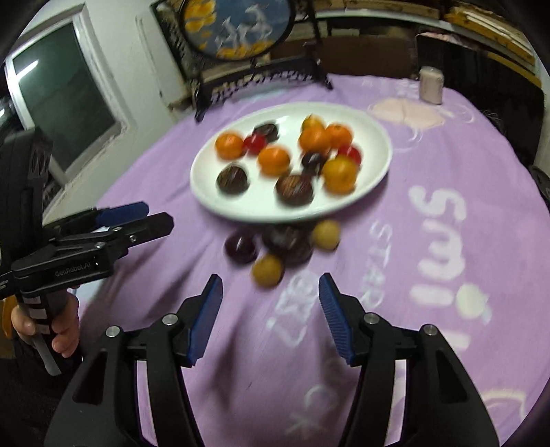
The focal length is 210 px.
<question>please estimate depth for point (388, 109)</question>
<answer>328 mm.</answer>
<question>which is deeper point (300, 89) or point (398, 206)</question>
<answer>Point (300, 89).</answer>
<question>What's nearer the camera in this picture, point (216, 157) or point (139, 185)?</question>
<answer>Point (216, 157).</answer>
<question>distance from camera to point (265, 294)?</question>
<answer>167 mm.</answer>
<question>Estimate the distance between the camera and point (123, 306).</question>
<answer>182 mm.</answer>
